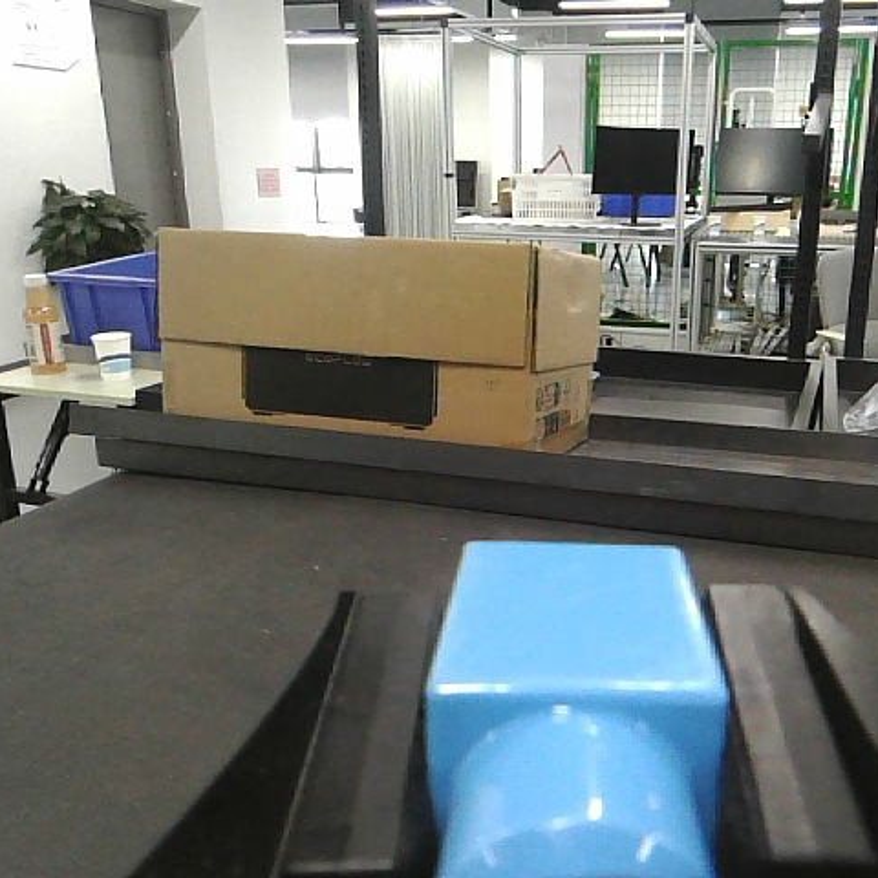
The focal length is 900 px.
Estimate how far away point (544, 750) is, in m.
0.079
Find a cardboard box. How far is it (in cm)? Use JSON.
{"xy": [375, 341], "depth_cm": 99.7}
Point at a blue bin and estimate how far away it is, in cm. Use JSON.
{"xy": [101, 297], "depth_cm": 172.7}
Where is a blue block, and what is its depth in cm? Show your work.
Location: (578, 668)
Opposite edges: (425, 709), (728, 709)
Apparent span = 728 − 425 = 303 px
Actual span ≈ 2.8 cm
Depth = focal length × actual span / apparent span = 900 × 2.8 / 303 = 8.3 cm
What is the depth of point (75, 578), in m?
0.840
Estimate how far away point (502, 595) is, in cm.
10.1
